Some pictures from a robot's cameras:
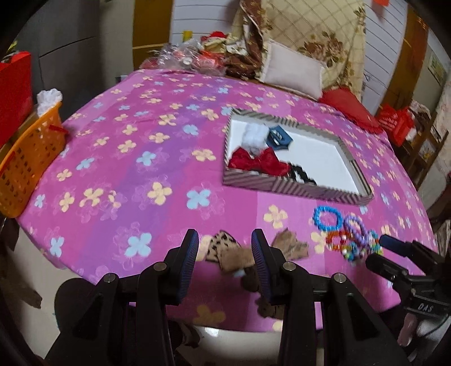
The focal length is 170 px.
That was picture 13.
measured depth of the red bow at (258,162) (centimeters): 29.7
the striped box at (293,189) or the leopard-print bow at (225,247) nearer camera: leopard-print bow
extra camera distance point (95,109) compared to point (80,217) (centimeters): 21.4
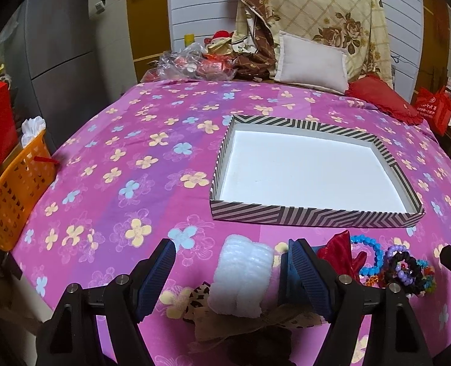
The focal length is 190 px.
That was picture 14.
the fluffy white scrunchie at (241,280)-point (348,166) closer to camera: fluffy white scrunchie at (241,280)
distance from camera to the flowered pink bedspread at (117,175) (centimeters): 30.8
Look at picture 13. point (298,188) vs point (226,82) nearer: point (298,188)
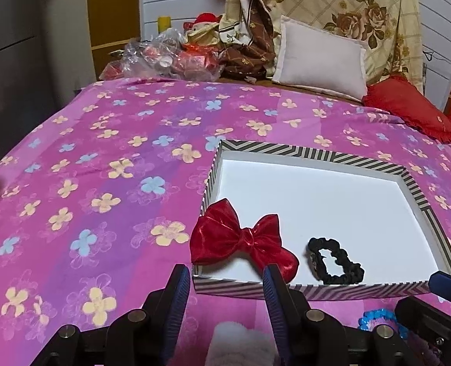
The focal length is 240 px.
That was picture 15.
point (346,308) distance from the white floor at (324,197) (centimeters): 16.4
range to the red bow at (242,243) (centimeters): 21.6
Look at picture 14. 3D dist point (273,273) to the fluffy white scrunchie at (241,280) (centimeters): 6.5
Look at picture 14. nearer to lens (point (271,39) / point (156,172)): point (156,172)
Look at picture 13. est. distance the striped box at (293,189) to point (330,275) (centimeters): 15.5
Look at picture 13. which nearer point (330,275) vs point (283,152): point (330,275)
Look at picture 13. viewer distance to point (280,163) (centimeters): 29.3
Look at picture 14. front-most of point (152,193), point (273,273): point (273,273)
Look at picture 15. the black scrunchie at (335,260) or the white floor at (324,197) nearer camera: black scrunchie
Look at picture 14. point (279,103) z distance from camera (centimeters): 51.6
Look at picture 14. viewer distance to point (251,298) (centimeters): 11.8
